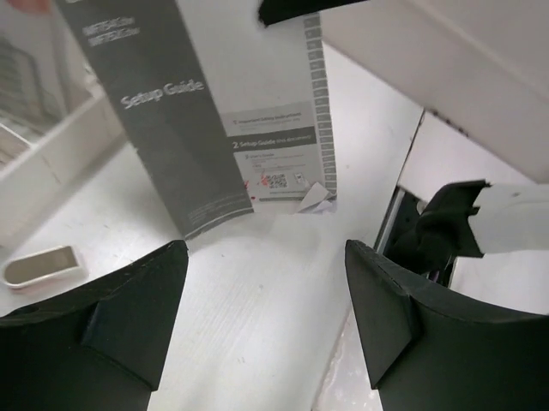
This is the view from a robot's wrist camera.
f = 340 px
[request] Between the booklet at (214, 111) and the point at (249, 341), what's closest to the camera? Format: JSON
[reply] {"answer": "booklet at (214, 111)"}
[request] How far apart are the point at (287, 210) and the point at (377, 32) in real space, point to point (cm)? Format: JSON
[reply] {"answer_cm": 39.3}
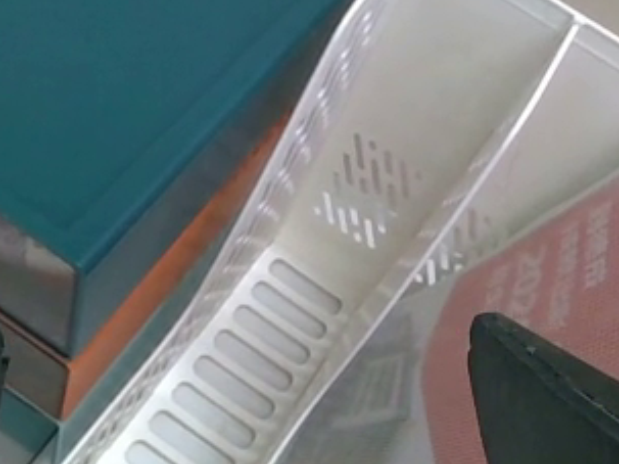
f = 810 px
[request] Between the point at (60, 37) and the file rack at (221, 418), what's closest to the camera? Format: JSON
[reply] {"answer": "point at (60, 37)"}
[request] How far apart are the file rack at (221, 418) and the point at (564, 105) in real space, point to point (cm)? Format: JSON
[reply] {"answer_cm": 26.8}
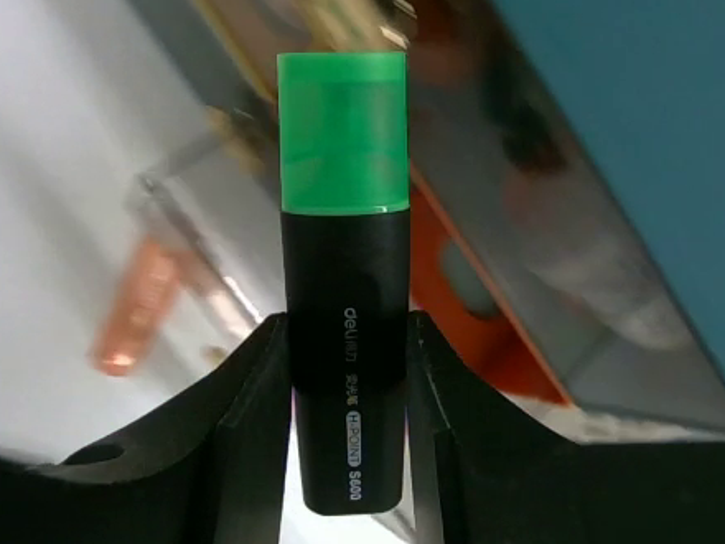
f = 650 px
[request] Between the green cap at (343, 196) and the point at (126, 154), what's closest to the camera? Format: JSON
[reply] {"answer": "green cap at (343, 196)"}
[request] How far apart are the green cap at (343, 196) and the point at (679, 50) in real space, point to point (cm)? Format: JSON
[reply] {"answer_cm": 12.6}
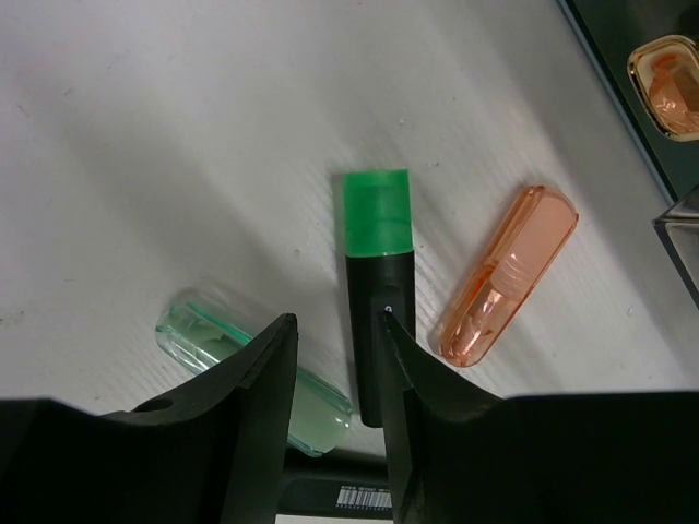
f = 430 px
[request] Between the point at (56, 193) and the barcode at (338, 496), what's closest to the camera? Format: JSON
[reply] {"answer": "point at (56, 193)"}
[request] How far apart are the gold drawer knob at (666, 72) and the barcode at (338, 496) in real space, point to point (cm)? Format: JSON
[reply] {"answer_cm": 20.1}
